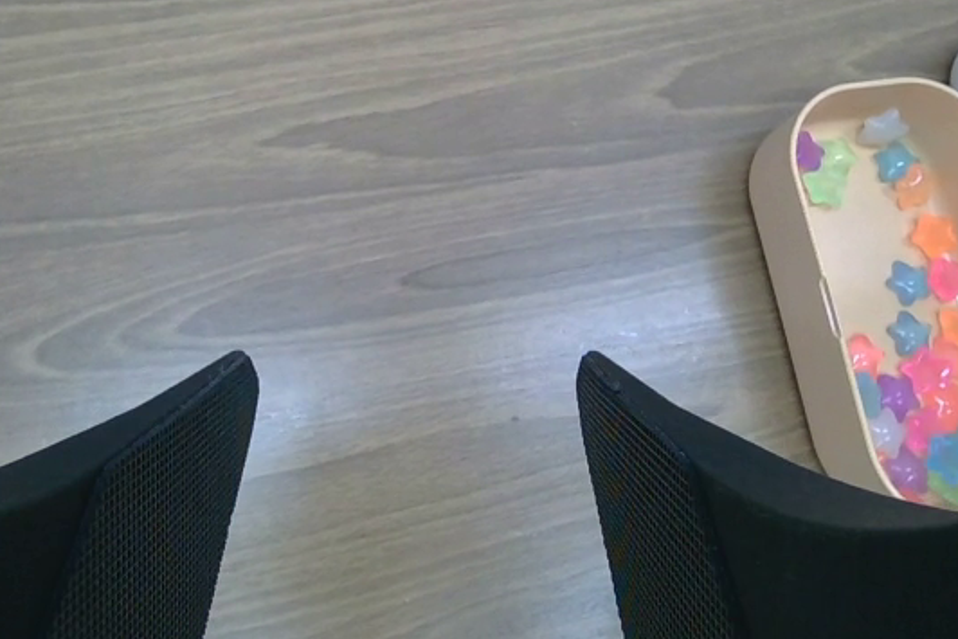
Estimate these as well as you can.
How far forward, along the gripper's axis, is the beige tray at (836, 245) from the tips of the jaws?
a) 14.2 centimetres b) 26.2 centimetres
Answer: a) 14.2 centimetres
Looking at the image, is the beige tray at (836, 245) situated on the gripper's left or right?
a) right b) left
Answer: a) right
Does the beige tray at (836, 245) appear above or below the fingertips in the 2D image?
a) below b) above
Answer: b) above
